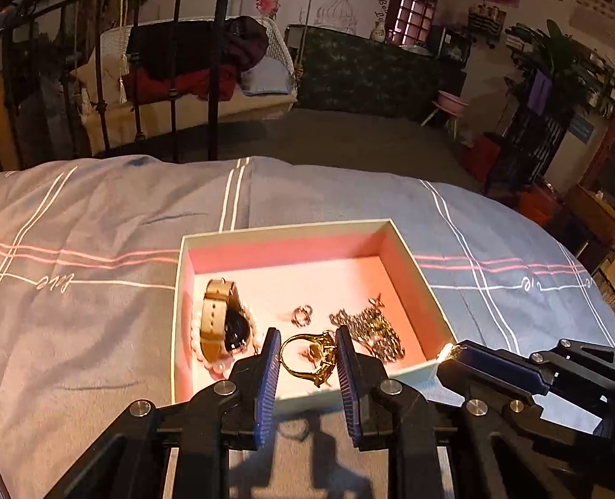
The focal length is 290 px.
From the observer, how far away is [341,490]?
0.140 metres

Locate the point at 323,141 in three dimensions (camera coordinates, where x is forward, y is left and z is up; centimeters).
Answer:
(179.1, -10.3, 71.7)

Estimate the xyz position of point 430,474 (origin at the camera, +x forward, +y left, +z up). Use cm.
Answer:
(4.4, -2.7, -5.0)

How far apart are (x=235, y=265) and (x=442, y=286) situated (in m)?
0.227

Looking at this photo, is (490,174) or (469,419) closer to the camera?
(469,419)

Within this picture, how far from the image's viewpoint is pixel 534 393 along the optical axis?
9.4 centimetres

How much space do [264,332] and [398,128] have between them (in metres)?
2.535

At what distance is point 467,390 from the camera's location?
11.1 centimetres

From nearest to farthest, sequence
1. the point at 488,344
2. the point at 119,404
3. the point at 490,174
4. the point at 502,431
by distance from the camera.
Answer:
1. the point at 502,431
2. the point at 119,404
3. the point at 488,344
4. the point at 490,174

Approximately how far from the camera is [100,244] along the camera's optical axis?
0.888 feet

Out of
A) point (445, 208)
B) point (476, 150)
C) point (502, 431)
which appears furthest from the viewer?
point (476, 150)

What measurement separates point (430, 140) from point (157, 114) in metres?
2.211

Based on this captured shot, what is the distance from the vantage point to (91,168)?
0.356 m

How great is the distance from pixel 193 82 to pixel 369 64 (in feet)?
5.438

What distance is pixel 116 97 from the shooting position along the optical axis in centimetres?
102.3

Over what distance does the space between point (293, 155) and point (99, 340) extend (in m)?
1.530

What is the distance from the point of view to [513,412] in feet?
0.192

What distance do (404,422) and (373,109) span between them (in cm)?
275.7

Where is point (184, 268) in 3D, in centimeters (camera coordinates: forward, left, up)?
(22.3, 10.3, -1.5)

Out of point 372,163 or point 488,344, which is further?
point 372,163

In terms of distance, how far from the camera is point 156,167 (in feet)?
1.301

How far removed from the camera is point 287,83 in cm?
128.8

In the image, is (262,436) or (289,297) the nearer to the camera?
(262,436)
